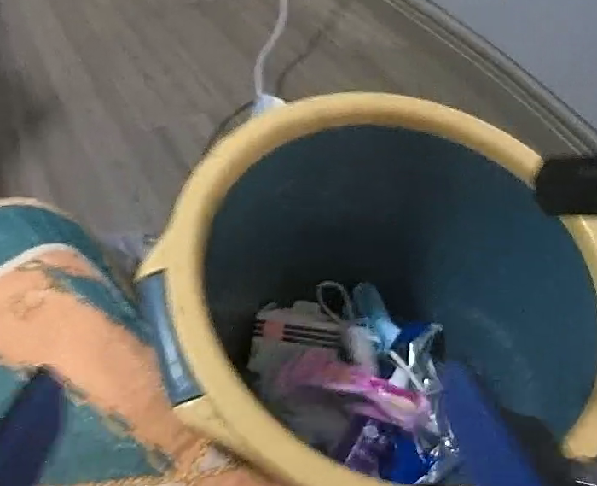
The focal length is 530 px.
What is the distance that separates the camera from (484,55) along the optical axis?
727 mm

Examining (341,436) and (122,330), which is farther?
(341,436)

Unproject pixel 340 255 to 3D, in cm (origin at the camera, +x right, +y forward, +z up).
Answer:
(3.4, 42.1, -1.0)

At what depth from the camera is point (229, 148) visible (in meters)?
0.284

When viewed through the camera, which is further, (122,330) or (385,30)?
(385,30)

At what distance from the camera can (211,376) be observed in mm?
204

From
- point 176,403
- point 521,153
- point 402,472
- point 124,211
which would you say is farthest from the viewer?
point 124,211

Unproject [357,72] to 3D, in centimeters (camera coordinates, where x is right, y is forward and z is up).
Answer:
(9.4, 77.9, 26.2)

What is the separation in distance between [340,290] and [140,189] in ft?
1.016

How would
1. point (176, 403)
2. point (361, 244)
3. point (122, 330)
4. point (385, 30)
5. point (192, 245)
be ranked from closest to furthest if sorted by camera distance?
point (176, 403)
point (192, 245)
point (122, 330)
point (361, 244)
point (385, 30)

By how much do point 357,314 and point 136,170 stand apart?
1.184 feet

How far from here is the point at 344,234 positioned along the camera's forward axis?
40.1cm

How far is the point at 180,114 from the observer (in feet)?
2.309

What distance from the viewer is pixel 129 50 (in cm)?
79.2

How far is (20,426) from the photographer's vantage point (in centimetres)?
8.4

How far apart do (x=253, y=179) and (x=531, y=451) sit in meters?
0.241

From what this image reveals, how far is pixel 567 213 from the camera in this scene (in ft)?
0.478

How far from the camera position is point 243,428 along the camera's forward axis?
193mm

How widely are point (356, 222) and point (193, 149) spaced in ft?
1.119

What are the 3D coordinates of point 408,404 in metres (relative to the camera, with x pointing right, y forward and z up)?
(0.083, 0.372, -0.119)

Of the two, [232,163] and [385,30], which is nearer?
[232,163]

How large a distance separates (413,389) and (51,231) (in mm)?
289

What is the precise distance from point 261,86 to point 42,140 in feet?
1.071
